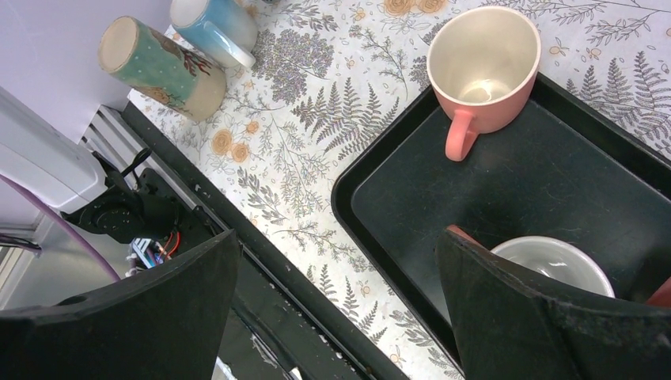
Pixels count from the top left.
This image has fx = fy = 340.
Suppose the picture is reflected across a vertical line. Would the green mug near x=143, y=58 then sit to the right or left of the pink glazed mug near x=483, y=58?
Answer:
right
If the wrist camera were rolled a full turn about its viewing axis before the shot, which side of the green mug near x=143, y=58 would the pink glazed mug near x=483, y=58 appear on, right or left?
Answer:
right
